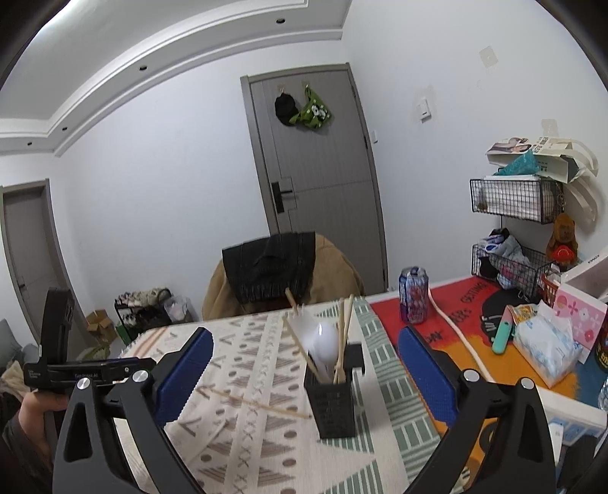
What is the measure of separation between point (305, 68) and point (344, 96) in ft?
1.321

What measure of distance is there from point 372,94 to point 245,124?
0.955m

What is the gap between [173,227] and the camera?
1.704 meters

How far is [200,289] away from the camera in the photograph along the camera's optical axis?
1875mm

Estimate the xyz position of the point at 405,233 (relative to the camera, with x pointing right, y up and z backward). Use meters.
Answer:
(0.656, 0.172, -1.401)

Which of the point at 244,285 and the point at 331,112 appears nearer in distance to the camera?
the point at 244,285

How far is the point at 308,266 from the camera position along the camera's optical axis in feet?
2.296

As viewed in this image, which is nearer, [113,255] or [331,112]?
[331,112]

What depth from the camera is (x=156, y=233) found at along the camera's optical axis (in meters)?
1.703

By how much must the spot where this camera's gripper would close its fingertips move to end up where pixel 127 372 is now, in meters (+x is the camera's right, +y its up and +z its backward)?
(-0.178, -0.075, -0.034)

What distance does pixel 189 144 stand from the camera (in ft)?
4.997

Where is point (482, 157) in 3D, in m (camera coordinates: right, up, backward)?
(0.607, 0.353, -0.563)

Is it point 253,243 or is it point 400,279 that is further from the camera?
point 253,243

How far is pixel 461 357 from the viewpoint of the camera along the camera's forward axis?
12.61 inches

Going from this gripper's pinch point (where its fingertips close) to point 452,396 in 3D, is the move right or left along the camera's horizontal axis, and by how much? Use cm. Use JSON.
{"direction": "right", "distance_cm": 4.9}

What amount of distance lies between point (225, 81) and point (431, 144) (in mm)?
1601

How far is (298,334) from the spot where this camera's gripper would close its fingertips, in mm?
142

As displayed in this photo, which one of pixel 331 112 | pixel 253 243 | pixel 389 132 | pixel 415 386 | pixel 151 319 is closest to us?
pixel 415 386

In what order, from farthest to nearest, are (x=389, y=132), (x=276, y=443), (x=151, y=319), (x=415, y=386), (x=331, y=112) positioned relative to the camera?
1. (x=151, y=319)
2. (x=331, y=112)
3. (x=389, y=132)
4. (x=415, y=386)
5. (x=276, y=443)

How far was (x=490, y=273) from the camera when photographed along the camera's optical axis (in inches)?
19.72

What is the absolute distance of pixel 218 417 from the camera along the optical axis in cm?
29.7

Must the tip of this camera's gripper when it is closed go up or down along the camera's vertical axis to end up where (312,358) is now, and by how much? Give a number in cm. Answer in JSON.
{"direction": "down", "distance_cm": 7.5}

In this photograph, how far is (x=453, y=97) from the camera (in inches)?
22.61

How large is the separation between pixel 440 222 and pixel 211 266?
5.479 ft

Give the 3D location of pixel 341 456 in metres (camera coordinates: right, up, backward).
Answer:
(0.047, -0.244, -0.212)

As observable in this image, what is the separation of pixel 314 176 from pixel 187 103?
1.254 m

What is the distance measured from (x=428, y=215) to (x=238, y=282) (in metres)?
0.963
